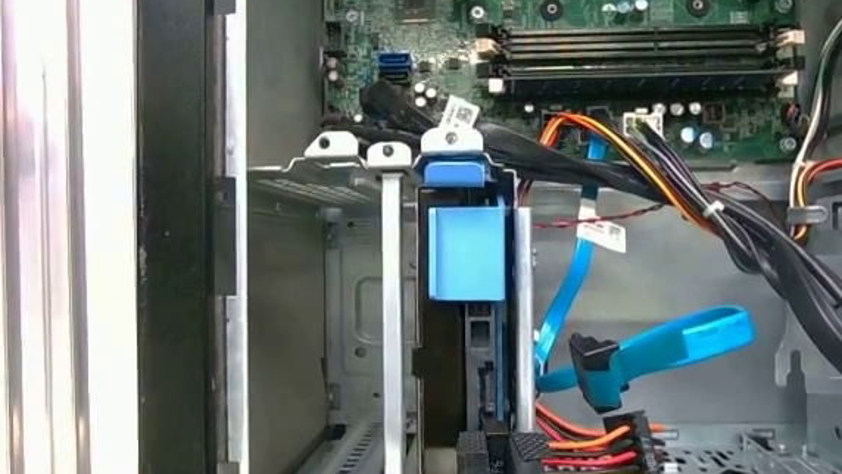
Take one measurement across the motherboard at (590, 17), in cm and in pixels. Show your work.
Real size ≈ 24.2 cm
Opposite edges: (327, 15), (797, 19)
Apparent size = √((797 - 327)² + (19 - 15)²) = 470 px
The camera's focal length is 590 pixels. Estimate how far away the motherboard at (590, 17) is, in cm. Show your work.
Depth = focal length · real size / apparent size = 590 · 24.2 / 470 = 30.4 cm
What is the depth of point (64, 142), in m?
0.34
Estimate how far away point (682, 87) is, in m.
0.28
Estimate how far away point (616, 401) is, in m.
0.19
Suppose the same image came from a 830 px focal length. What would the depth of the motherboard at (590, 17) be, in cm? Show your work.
Depth = focal length · real size / apparent size = 830 · 24.2 / 470 = 42.7 cm
